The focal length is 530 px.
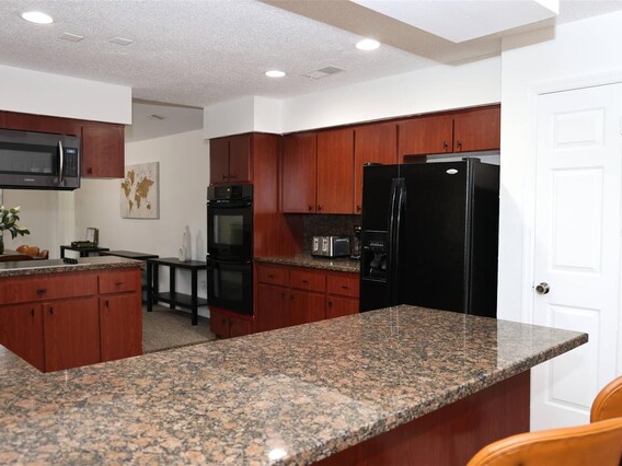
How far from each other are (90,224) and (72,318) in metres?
5.97

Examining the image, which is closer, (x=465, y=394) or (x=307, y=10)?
(x=465, y=394)

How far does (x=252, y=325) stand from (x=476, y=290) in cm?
255

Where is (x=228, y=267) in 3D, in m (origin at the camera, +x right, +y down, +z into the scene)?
(-0.83, 0.35, 5.31)

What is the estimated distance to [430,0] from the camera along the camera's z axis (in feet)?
6.59

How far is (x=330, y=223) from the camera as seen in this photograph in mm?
5254

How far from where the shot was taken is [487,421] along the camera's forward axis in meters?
1.77

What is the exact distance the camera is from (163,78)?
13.9 ft

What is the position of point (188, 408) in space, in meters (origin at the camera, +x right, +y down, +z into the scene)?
(-0.25, 0.36, 1.08)

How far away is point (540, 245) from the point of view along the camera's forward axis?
3.09 metres

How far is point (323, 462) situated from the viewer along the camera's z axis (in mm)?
1236

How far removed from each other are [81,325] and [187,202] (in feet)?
10.4

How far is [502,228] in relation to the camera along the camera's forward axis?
128 inches

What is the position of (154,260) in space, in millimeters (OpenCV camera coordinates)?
(-1998, 357, 6789)

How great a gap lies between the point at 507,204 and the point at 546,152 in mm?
372

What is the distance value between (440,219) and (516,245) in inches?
18.8

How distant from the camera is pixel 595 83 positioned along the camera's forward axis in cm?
284

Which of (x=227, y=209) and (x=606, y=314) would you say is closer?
(x=606, y=314)

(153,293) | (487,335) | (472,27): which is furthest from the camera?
(153,293)

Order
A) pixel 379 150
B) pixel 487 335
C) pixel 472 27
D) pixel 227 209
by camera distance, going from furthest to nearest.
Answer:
pixel 227 209
pixel 379 150
pixel 472 27
pixel 487 335

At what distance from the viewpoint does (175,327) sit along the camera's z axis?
235 inches

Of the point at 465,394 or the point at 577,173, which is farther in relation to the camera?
the point at 577,173

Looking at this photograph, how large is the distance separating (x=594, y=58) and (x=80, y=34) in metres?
2.94
